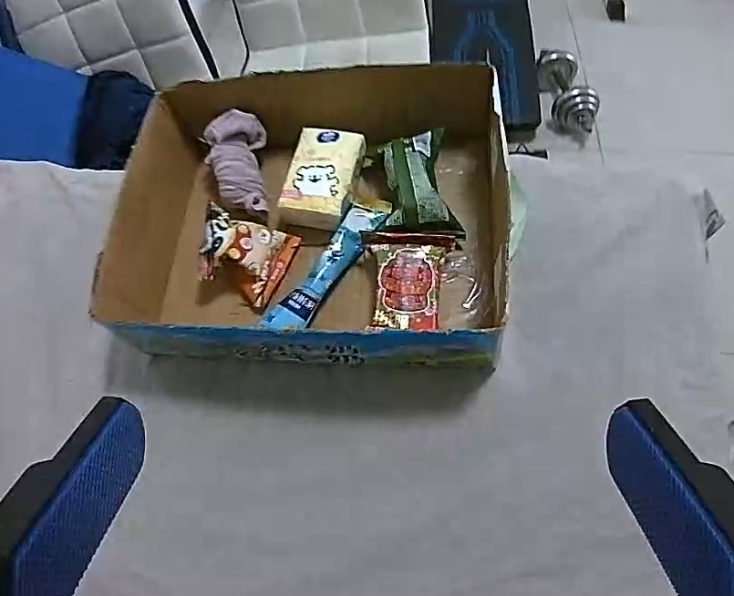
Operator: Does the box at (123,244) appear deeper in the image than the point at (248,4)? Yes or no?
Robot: no
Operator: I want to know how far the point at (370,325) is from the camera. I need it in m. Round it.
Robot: ~0.48 m
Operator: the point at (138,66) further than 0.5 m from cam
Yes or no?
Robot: yes
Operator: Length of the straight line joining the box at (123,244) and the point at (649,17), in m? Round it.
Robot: ~1.69 m
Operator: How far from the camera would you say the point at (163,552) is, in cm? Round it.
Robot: ~42 cm
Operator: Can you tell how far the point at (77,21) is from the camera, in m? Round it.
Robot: ~0.92 m
